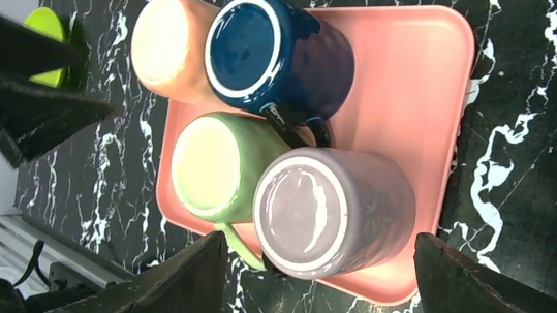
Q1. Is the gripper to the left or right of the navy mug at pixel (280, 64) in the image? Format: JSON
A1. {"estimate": "right"}

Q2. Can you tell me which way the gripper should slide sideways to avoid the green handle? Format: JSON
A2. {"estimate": "right"}

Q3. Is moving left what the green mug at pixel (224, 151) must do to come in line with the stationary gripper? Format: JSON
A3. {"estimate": false}

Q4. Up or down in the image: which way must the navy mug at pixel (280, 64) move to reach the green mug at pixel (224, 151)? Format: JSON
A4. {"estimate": "down"}

